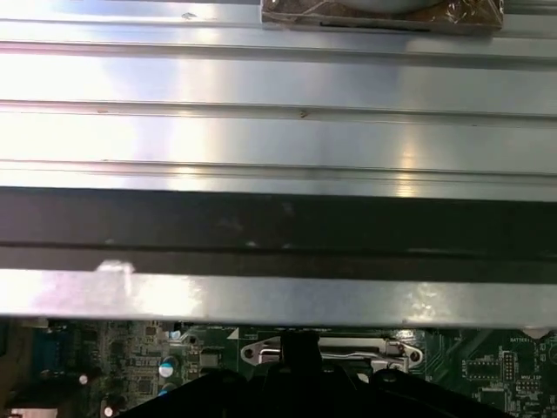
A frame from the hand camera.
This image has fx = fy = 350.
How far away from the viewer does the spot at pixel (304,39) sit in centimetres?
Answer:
23.2
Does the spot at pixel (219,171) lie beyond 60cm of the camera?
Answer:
no
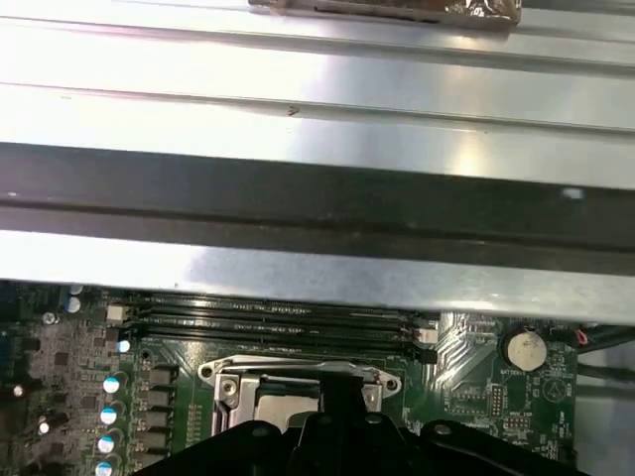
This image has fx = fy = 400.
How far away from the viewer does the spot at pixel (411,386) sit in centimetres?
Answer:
20.0
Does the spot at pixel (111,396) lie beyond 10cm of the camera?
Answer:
yes
